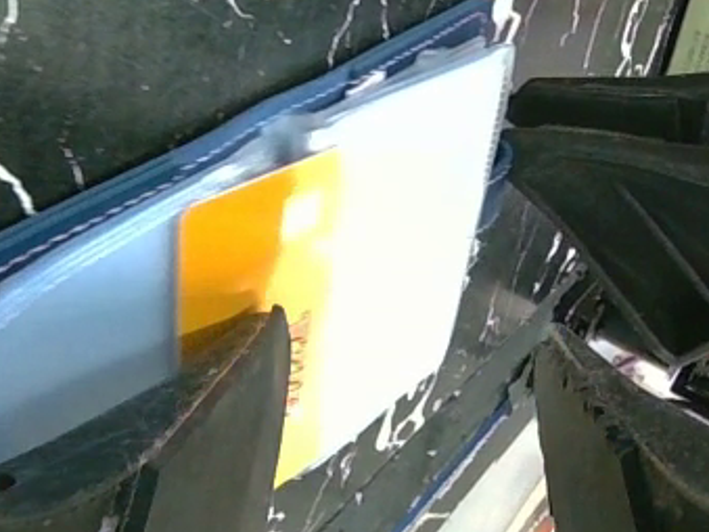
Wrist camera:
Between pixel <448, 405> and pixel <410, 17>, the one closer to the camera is pixel <410, 17>.
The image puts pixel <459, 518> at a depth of 48.4 centimetres.
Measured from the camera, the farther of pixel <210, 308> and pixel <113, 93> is pixel <210, 308>.
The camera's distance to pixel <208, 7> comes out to 12.0 centimetres.
